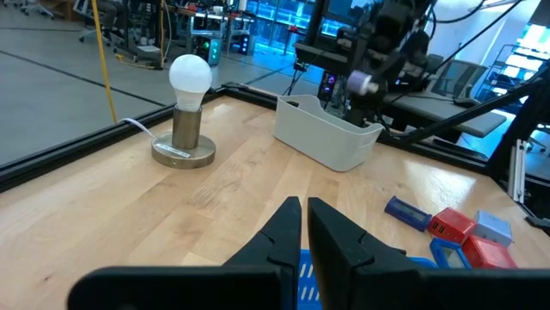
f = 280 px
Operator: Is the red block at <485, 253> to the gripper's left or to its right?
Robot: right
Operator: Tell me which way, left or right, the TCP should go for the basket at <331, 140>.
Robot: right
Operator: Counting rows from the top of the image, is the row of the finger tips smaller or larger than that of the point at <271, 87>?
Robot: larger
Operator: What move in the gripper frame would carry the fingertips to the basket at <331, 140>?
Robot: right by 3.4 inches, down by 3.4 inches, forward by 15.3 inches
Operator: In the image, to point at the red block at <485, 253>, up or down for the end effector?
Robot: down
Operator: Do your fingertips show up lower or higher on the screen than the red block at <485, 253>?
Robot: higher
